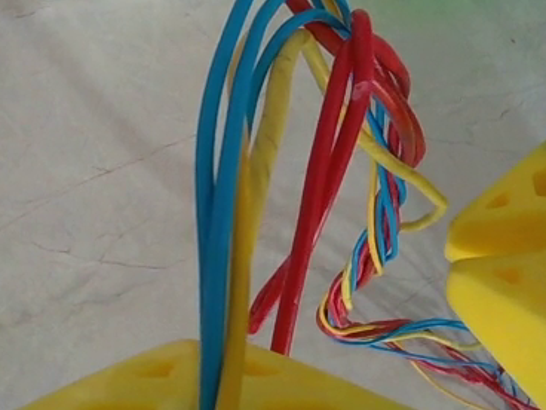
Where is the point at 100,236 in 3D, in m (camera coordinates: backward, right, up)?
(-0.251, -0.076, -0.014)

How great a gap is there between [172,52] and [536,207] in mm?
186

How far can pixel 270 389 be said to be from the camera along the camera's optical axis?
0.08 m

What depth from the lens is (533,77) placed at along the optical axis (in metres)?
0.41

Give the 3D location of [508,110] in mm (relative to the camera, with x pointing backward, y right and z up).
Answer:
(-393, 151, 62)

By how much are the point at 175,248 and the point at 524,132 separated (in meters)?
0.25

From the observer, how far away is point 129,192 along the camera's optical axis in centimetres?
26.0

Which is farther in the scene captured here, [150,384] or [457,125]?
[457,125]

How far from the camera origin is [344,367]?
1.002ft

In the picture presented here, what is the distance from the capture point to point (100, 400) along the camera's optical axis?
7.2 centimetres

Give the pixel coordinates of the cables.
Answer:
(328, 89)

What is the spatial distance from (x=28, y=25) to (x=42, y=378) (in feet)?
0.50

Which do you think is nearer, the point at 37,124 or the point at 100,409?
the point at 100,409

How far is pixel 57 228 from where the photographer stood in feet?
0.79

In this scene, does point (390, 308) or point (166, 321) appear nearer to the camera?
point (166, 321)

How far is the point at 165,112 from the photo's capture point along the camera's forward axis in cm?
27.3

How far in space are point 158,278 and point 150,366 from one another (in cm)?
18.3

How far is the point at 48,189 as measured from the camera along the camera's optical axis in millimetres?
241
